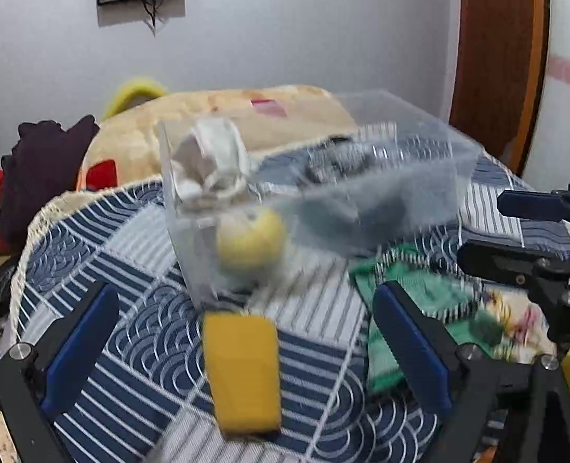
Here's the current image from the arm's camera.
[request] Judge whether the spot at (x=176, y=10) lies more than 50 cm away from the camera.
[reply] Yes.
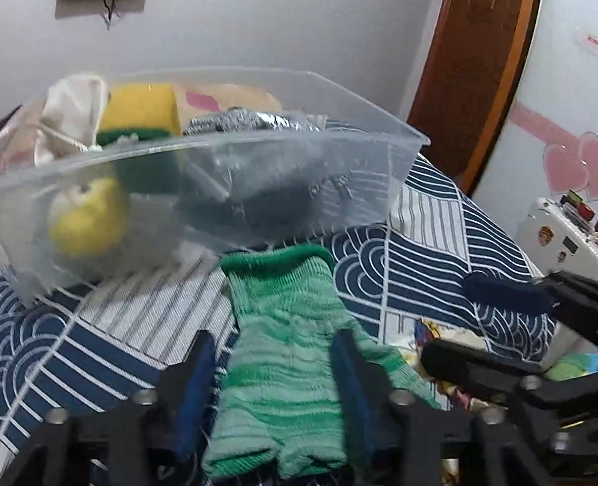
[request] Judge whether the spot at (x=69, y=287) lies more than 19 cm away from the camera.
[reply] No.
